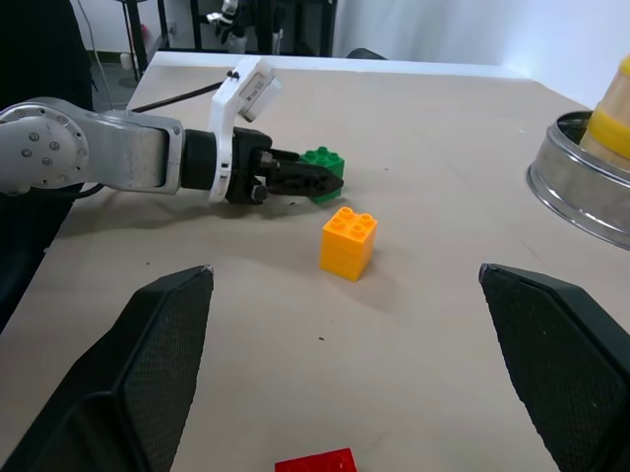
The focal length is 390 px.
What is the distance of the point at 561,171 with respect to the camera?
0.38m

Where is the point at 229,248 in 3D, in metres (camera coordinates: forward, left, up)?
(0.309, 0.064, -0.010)

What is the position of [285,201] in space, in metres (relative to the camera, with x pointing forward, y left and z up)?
(0.367, 0.023, 0.033)

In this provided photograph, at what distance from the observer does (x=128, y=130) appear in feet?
0.90

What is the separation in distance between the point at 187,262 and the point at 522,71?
2.792 ft

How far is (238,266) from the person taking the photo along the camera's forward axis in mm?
292

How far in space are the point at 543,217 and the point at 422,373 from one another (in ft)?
0.81

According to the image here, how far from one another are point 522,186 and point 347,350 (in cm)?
31.2

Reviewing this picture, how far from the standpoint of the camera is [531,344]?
0.260 feet

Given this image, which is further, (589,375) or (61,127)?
(61,127)

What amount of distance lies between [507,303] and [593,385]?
2.8cm

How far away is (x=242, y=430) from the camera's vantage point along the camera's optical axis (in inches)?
7.81

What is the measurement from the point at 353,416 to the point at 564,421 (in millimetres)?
156

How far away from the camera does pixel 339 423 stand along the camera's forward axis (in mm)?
205

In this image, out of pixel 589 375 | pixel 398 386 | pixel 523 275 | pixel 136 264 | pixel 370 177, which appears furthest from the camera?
pixel 370 177

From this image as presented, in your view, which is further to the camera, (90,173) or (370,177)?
(370,177)

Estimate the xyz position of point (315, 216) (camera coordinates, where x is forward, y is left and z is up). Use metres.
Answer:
(0.352, -0.004, 0.017)

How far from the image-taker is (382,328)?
0.844ft

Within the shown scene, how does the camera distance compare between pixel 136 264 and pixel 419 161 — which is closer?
pixel 136 264

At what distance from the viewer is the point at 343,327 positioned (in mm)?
256

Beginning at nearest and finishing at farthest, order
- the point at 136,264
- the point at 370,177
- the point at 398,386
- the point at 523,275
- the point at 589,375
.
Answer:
the point at 589,375 < the point at 523,275 < the point at 398,386 < the point at 136,264 < the point at 370,177

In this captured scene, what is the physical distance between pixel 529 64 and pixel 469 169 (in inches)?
21.01

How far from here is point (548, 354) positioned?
0.07 metres
